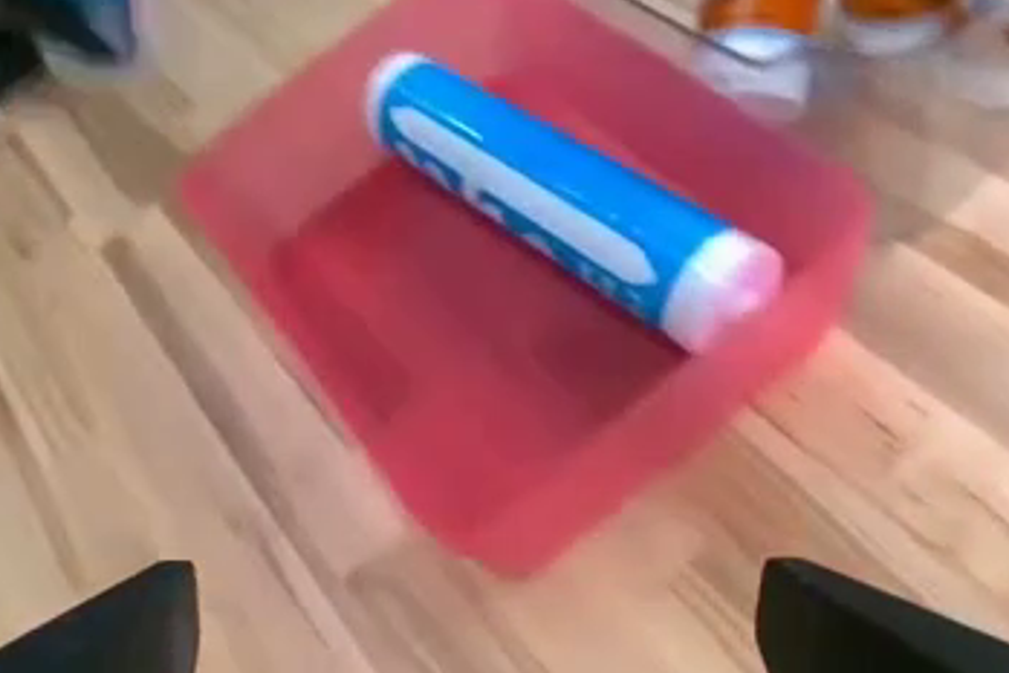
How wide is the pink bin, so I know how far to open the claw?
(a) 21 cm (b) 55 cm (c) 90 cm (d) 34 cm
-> a
